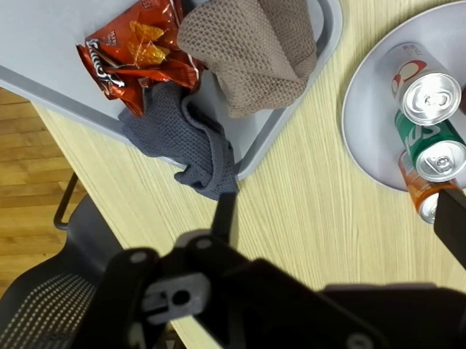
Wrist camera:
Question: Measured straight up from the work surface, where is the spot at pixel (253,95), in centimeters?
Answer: 8.9

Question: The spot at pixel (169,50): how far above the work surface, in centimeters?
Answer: 4.6

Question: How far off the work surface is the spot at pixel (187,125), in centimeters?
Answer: 8.3

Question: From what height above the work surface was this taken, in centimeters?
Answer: 44.4

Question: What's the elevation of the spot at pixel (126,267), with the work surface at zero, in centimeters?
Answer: 37.8

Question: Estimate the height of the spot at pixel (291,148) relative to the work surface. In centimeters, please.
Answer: 0.0

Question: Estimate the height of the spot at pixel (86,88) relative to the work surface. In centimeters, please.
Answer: 0.0

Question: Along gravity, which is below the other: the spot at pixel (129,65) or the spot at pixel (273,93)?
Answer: spot at pixel (129,65)

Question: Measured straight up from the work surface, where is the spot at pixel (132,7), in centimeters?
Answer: 1.5

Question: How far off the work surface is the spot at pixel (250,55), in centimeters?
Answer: 10.2

